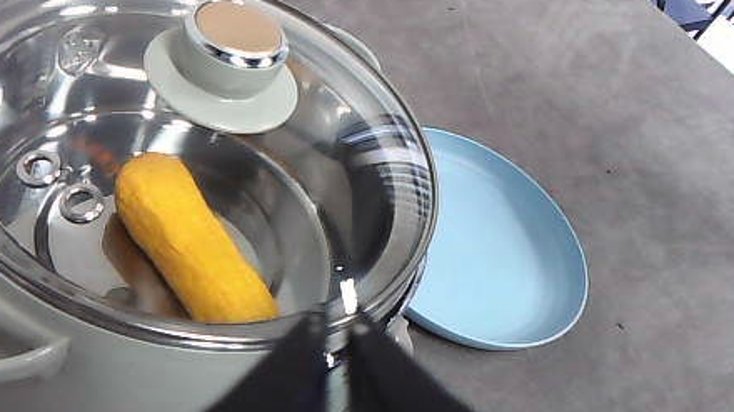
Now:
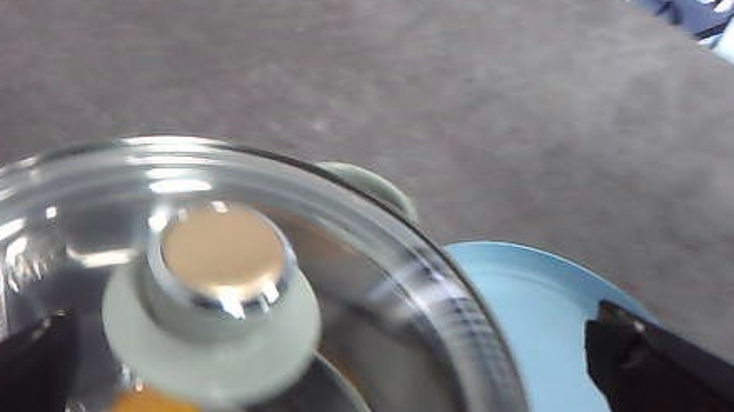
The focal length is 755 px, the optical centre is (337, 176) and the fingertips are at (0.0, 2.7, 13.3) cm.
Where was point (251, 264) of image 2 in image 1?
[256, 44]
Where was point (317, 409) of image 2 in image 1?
[279, 211]
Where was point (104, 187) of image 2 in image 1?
[149, 2]
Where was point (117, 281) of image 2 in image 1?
[157, 46]
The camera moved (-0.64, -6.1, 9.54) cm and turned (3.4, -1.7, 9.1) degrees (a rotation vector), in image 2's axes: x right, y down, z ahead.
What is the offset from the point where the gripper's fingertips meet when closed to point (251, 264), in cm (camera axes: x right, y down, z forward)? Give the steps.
Match in image 1: (256, 44)
Lens distortion: small
With the camera's turn undone = (256, 44) rotated by (-3.4, 1.7, -9.1) degrees = (263, 102)
Shift in y = 102 - 264 = -162 px
Pixels from centre = 102 - 176 = -74 px
Depth = (focal length × move down - pixels from centre × move ahead) / shift = (755 × (-6.1) - (-74) × 9.54) / (-162) = (-4605.5 - (-705.96)) / (-162) = -3899.54 / (-162) = 24.1 cm
Right of the camera = (x - centre x) × depth / focal length = (251 - 337) × 24.1 / 755 = -2.7 cm
Down from the camera = (y - centre y) × depth / focal length = (264 - 176) × 24.1 / 755 = 2.8 cm
From the fingertips = (right, down, depth) - fingertips = (-2.7, 2.8, 24.1) - (0.0, 2.7, 13.3) = (-2.7, 0.1, 10.8) cm
Would closing now pinch that exact spot? no
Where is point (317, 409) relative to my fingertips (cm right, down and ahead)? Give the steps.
Match in image 1: (279, 211)
Lens distortion: small
With the camera's turn undone = (279, 211) rotated by (-3.4, 1.7, -9.1) degrees = (311, 263)
Shift in y = 263 - 409 = -146 px
Pixels from centre = 263 - 176 = 87 px
Depth = (focal length × move down - pixels from centre × move ahead) / shift = (755 × (-6.1) - 87 × 9.54) / (-146) = (-4605.5 - 829.98) / (-146) = -5435.48 / (-146) = 37.2 cm
Right of the camera = (x - centre x) × depth / focal length = (317 - 337) × 37.2 / 755 = -1.0 cm
Down from the camera = (y - centre y) × depth / focal length = (409 - 176) × 37.2 / 755 = 11.5 cm
From the fingertips = (right, down, depth) - fingertips = (-1.0, 11.5, 37.2) - (0.0, 2.7, 13.3) = (-1.0, 8.8, 23.9) cm
Would closing now pinch that exact spot? no
